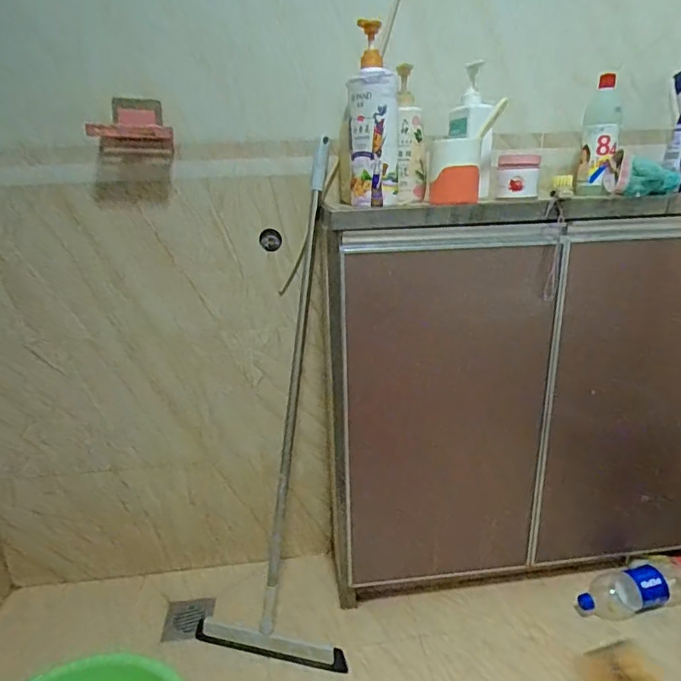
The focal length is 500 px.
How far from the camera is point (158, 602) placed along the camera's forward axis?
109.0 cm

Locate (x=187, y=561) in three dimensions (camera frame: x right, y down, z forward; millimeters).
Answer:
(-350, 507, 1136)

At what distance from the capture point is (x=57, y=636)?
3.490ft

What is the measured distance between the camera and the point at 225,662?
35.80 inches

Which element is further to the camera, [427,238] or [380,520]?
[380,520]

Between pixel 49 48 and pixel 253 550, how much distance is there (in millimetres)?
1091

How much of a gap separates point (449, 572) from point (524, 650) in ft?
0.605

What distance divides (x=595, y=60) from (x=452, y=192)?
17.06 inches

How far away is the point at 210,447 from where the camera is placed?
1109 millimetres

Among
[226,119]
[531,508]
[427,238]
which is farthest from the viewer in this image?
[531,508]

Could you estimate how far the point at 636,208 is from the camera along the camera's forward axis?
809mm

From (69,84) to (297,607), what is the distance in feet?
3.811

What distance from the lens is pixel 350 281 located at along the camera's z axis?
0.798 m

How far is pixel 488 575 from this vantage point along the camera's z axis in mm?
1042

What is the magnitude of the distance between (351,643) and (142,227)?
89.1 centimetres

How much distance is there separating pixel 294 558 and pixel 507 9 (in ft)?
3.910

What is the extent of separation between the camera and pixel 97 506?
1.106m

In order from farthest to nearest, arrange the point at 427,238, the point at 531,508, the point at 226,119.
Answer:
the point at 531,508
the point at 226,119
the point at 427,238

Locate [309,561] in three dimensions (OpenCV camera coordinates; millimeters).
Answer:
(-69, 494, 1109)

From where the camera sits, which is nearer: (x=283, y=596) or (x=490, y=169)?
(x=490, y=169)

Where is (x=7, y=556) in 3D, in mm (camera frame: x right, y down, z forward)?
(-698, 453, 1037)

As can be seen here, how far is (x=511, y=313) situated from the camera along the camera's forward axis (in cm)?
86.4

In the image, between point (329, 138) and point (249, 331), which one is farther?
point (249, 331)
